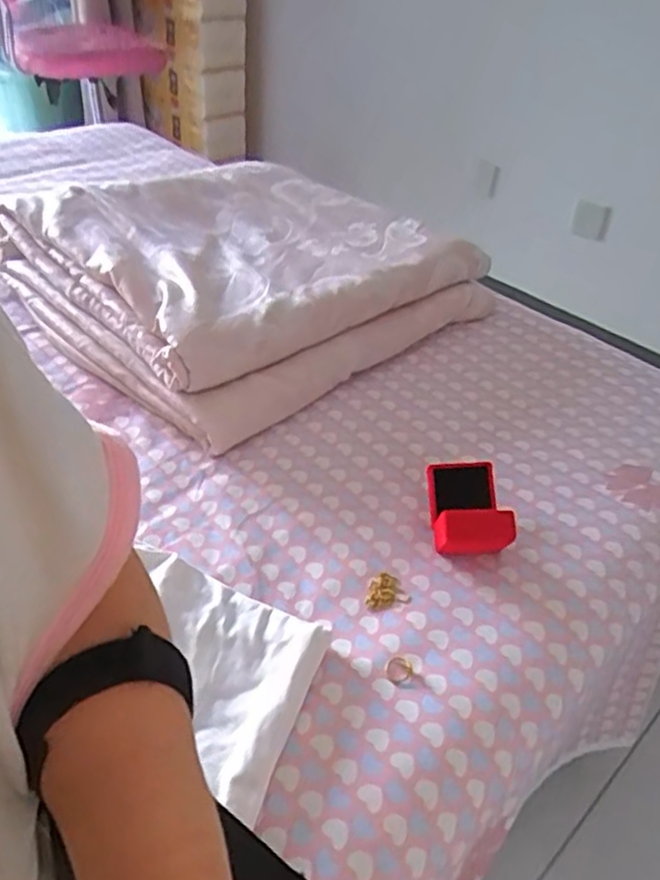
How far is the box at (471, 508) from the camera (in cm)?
62.8
